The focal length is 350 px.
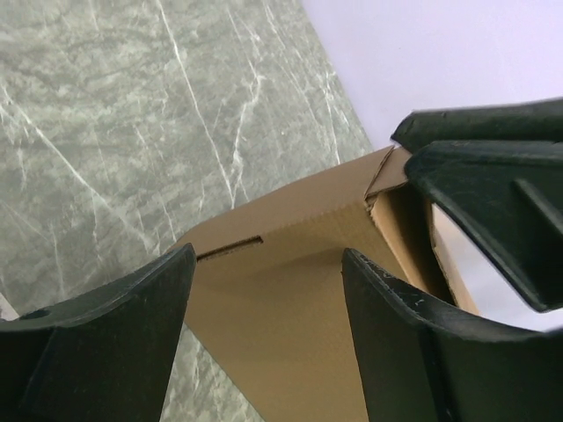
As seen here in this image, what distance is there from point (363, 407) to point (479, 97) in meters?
0.567

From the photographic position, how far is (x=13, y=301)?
0.619ft

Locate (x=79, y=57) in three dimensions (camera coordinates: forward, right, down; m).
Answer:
(0.261, -0.154, -0.119)

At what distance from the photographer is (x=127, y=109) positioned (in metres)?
0.279

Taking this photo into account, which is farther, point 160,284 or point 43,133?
point 43,133

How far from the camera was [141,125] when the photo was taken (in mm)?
285

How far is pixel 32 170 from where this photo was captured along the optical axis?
0.703ft

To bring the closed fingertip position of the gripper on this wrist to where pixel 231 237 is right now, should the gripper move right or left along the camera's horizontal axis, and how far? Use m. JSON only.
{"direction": "left", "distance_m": 0.022}

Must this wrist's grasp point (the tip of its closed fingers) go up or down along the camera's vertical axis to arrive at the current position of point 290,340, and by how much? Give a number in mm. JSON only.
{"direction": "down", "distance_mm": 61}

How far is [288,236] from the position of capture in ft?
0.547

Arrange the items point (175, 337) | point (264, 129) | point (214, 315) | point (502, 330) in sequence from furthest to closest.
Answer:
1. point (264, 129)
2. point (214, 315)
3. point (175, 337)
4. point (502, 330)

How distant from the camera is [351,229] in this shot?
14.8 cm

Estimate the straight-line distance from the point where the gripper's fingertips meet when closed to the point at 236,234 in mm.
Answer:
56

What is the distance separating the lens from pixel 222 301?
22.5 centimetres

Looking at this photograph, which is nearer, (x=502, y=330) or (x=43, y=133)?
(x=502, y=330)

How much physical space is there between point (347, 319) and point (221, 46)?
0.346 meters

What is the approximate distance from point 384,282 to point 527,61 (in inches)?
24.43

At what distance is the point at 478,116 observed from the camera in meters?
0.125

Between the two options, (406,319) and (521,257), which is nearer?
(406,319)

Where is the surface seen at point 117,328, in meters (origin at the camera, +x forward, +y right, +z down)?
(0.082, -0.039, 0.028)

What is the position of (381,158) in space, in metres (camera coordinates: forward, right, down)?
(0.173, 0.051, -0.028)

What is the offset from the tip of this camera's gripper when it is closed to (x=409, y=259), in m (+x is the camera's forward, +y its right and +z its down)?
(0.008, 0.065, 0.004)

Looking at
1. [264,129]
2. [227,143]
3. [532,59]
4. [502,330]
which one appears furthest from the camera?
[532,59]

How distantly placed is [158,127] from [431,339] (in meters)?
0.288

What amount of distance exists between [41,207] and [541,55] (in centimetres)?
67.8

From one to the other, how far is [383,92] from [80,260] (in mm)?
601

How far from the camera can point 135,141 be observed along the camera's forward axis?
276mm
